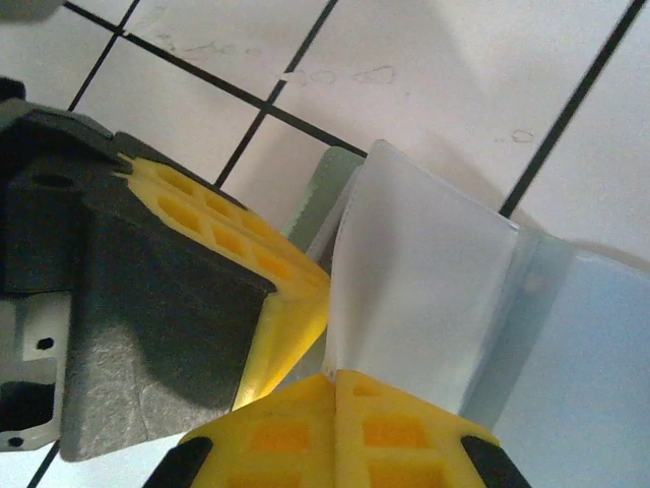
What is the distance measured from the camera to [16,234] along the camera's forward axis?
0.064 metres

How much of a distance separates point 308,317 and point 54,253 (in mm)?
54

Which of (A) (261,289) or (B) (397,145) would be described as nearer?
(A) (261,289)

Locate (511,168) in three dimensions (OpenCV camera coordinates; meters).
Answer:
(0.061, -0.026, 0.130)

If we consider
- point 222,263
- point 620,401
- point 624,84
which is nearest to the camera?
point 222,263

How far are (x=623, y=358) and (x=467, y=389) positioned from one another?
40 millimetres

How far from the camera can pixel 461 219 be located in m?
0.126

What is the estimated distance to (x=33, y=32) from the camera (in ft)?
0.710

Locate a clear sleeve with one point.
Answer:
(415,275)

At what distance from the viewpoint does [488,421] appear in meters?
0.112

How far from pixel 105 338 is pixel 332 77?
12.5 centimetres

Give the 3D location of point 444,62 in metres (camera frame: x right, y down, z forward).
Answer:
(0.043, -0.067, 0.143)

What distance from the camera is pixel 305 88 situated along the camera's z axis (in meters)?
0.159

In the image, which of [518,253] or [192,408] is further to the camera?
[518,253]

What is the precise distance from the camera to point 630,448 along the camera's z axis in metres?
0.098

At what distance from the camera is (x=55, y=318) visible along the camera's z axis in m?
0.073

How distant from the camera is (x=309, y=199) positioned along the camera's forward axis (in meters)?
0.150

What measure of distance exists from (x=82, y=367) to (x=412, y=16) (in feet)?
0.506
